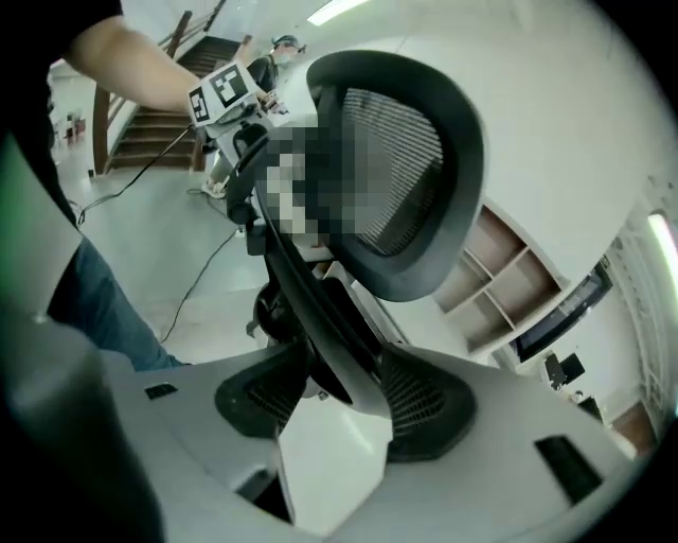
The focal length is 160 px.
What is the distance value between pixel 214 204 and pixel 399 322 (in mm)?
1817

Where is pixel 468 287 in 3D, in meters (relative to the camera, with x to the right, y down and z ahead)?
(0.702, 0.113, 0.753)

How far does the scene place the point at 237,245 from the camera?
107.2 centimetres

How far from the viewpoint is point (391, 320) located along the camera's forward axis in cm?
65.5

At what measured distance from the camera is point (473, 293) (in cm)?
71.8

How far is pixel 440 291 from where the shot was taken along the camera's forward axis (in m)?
0.886

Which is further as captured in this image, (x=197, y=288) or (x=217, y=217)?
(x=217, y=217)

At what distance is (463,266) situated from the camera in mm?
775

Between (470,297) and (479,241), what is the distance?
30.2 centimetres

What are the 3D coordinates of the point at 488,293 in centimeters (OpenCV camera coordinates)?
(74.5, 13.0, 64.1)

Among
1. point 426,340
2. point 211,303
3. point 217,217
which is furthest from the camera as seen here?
point 217,217

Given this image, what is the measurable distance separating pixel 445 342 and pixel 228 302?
124.9cm

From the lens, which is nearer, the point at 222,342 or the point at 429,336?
the point at 429,336

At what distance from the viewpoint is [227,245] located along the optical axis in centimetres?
102.6

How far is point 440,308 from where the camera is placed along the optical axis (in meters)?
0.870

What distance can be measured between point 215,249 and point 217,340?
24.19 inches

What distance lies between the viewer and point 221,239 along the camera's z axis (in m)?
1.035

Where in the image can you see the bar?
(317, 317)
